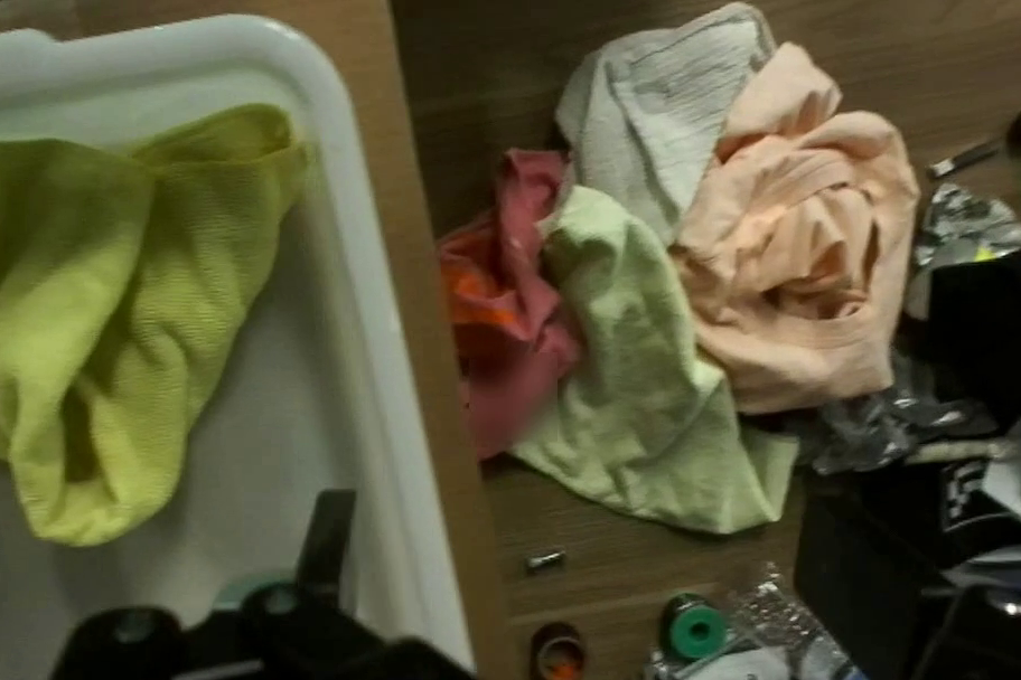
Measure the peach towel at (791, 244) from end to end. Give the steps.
Physical size: about 26.3 cm
Edge pixels: (765, 413), (819, 68)
Apparent size = sqrt((819 - 765)^2 + (413 - 68)^2) = 349 px
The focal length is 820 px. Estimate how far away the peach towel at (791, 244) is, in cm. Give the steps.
Distance = focal length * physical size / apparent size = 820 * 26.3 / 349 = 61.8 cm
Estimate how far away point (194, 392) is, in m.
0.376
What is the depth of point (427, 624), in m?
0.329
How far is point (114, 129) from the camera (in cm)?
31.8
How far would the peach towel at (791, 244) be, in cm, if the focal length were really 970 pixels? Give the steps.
Distance = focal length * physical size / apparent size = 970 * 26.3 / 349 = 73.1 cm
